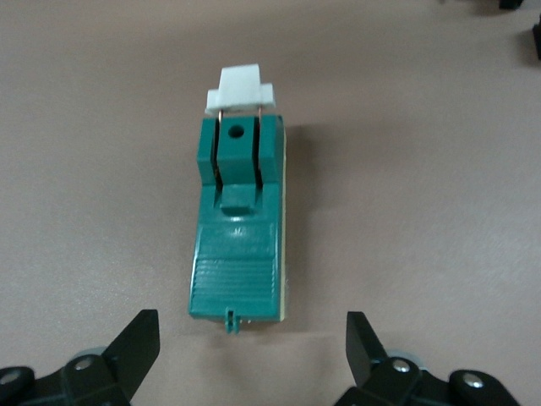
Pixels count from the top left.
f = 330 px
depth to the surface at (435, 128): 21cm
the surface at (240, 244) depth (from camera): 17cm
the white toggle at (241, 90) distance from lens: 18cm
